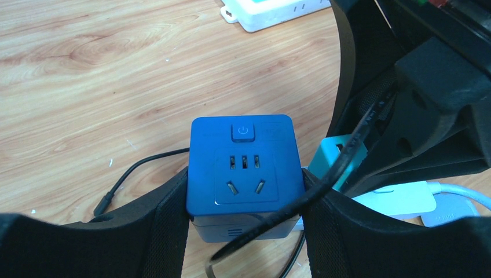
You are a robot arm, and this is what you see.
### If this image were projected onto a thin screen and watched from behind the screen, would the blue cube socket at (244, 171) appear to the left or right of the teal plug at (331, 146)?
Right

### Which way would you flick the blue cube socket at (244, 171), right or left from the camera's view, to widen its gap to the teal plug at (331, 146)?
Left

